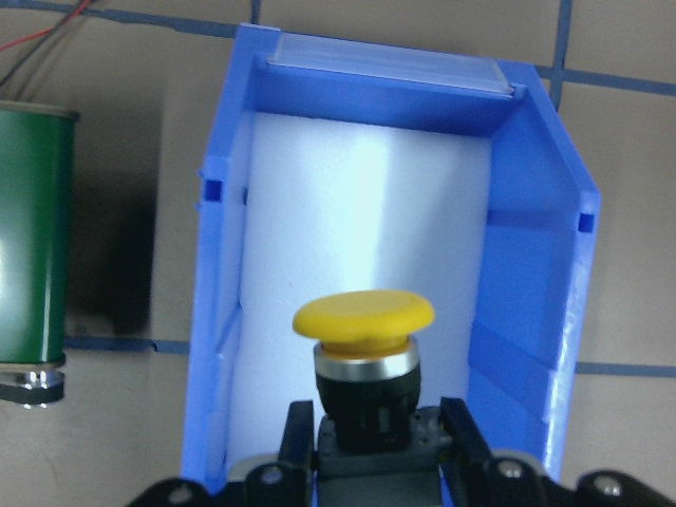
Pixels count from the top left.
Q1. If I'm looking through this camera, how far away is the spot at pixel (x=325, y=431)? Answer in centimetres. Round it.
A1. 14 centimetres.

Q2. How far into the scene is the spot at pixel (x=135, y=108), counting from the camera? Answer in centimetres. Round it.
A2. 35 centimetres.

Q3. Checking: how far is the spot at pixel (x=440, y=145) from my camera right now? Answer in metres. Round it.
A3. 0.35 metres.

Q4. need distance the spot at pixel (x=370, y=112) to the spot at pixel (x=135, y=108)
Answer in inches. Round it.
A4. 7 inches.

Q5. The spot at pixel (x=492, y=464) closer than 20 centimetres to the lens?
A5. Yes.

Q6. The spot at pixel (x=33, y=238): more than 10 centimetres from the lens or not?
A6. Yes.

